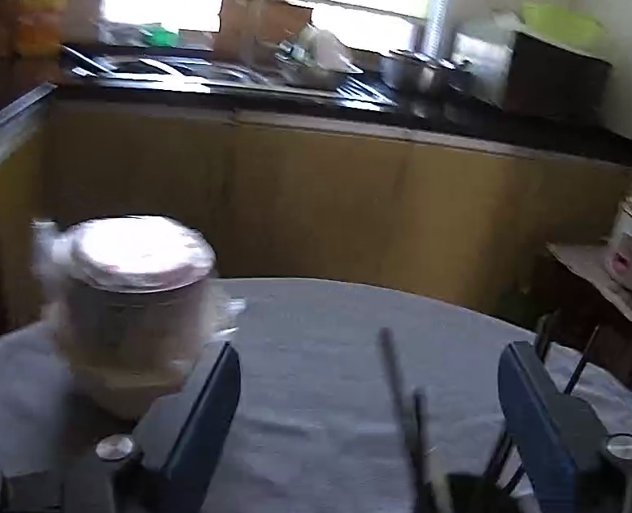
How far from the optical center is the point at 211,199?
3.705ft

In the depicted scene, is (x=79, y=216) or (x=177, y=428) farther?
(x=79, y=216)

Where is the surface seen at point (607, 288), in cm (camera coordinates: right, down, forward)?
(74.2, 9.4, 112.2)

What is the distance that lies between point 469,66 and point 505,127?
34.7 centimetres

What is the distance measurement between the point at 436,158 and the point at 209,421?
1189mm

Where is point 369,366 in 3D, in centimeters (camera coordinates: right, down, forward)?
(6.1, 12.9, 57.0)

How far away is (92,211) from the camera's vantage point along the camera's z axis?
42.17 inches

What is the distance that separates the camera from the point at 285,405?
493mm

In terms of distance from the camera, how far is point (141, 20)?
1441 mm

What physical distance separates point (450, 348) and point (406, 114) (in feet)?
2.286

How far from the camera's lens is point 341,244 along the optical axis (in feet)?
4.151

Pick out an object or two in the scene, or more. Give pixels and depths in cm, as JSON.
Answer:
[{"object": "grey-clothed round table", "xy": [318, 339], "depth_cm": 60.2}, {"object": "black counter", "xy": [447, 120], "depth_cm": 119.8}, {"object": "plastic-wrapped pot", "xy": [135, 307], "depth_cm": 37.4}]

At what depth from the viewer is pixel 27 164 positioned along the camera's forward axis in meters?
0.837

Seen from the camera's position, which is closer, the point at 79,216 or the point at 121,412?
the point at 121,412

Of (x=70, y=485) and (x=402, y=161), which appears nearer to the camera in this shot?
(x=70, y=485)

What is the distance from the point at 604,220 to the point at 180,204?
1282 millimetres

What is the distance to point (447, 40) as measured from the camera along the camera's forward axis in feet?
5.338

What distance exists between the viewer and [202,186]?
3.648ft
